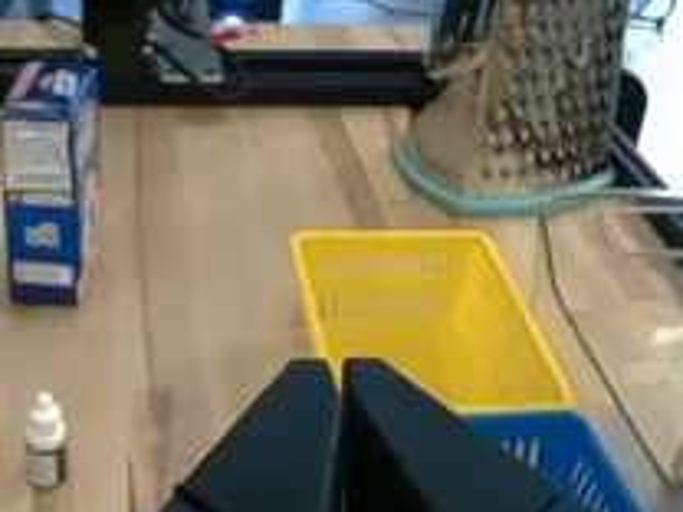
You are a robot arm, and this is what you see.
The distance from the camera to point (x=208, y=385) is 56 centimeters.
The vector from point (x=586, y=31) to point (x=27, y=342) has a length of 41 centimeters.
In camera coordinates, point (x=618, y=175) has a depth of 81 centimeters.
